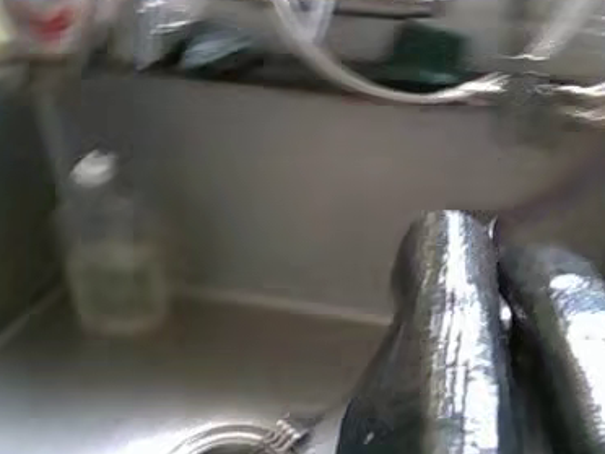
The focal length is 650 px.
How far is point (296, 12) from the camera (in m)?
0.504
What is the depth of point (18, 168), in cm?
57.5
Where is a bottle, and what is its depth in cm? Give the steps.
Pixel: (113, 256)
Edges: (67, 252), (154, 235)
Span in pixels = √((154 − 67)² + (252 − 235)²) = 89 px
Real span ≈ 7.6 cm
Distance from the camera = focal length × real span / span in pixels = 650 × 7.6 / 89 = 55.5 cm
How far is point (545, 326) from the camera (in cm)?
7.1
